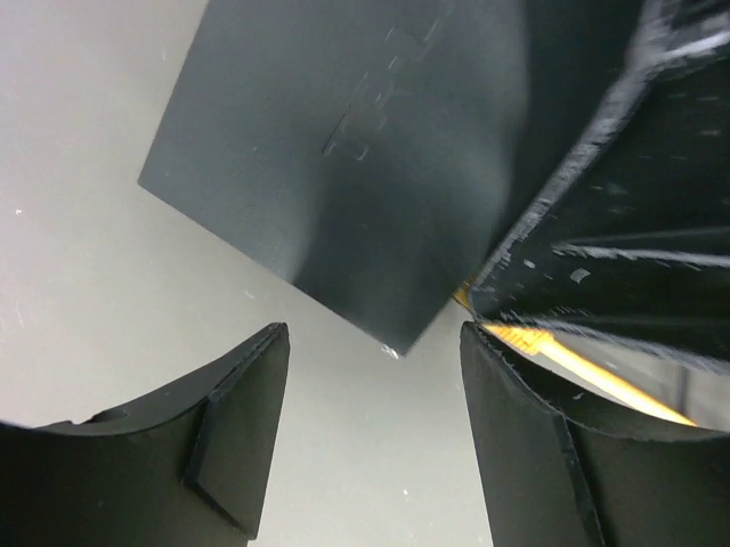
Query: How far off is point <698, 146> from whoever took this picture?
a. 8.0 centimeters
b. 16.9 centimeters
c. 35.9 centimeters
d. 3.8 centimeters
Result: a
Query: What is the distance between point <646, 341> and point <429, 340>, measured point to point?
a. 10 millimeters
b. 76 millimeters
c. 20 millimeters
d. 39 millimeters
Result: b
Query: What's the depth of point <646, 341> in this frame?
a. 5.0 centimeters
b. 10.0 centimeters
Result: b
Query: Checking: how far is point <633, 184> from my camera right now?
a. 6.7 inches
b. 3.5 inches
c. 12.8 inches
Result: b
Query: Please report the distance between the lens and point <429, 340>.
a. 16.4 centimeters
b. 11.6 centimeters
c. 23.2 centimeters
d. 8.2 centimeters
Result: a
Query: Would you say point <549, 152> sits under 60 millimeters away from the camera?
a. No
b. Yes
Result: a
